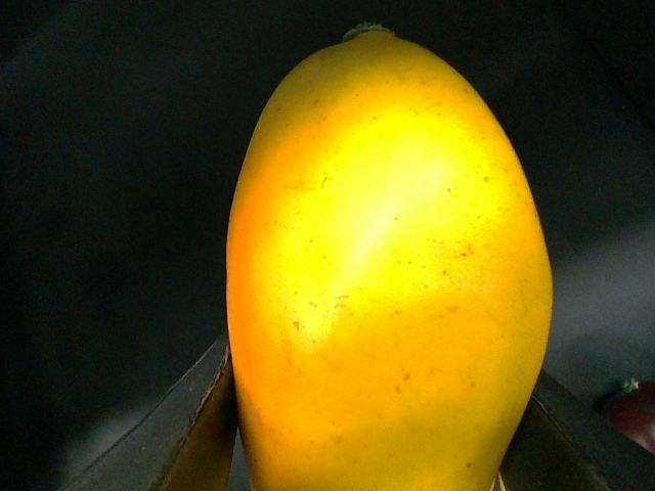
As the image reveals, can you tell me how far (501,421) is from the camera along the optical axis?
0.221 ft

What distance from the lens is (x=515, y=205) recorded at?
0.211 feet

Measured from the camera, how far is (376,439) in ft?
0.206

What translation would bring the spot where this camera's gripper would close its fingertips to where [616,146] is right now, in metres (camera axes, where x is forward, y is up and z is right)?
(0.158, 0.089, 0.177)

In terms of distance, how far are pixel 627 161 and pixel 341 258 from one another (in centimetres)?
27.6

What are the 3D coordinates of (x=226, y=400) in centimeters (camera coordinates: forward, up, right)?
(7.7, -2.8, -1.9)

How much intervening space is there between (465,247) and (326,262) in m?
0.021

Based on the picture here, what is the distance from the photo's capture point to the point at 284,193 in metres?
0.065

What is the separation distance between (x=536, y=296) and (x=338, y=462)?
0.042m

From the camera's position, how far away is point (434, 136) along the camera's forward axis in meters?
0.063

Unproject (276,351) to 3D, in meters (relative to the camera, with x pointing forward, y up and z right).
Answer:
(0.065, -0.016, -0.008)

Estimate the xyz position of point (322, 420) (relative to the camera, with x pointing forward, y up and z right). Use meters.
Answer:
(0.064, -0.027, -0.001)

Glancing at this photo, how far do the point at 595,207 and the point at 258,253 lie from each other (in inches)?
10.43

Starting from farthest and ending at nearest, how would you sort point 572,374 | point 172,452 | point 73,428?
point 73,428
point 572,374
point 172,452

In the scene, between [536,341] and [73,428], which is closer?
[536,341]

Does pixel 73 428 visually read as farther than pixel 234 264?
Yes

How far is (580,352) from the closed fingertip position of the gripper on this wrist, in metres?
0.209

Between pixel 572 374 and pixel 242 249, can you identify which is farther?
pixel 572 374

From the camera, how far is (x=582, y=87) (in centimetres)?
27.2

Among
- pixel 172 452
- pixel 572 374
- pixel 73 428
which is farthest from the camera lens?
pixel 73 428

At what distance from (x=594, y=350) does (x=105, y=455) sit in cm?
26.7

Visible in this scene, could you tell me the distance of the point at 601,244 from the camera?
252mm

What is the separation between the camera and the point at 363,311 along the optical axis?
6.0 centimetres

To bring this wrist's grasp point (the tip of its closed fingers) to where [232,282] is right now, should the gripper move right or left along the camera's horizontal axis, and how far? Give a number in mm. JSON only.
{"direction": "left", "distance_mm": 25}

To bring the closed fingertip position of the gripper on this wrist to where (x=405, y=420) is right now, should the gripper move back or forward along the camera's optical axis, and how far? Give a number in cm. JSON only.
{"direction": "back", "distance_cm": 3.8}

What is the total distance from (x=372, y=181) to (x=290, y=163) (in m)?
0.014

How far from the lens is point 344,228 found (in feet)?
0.200
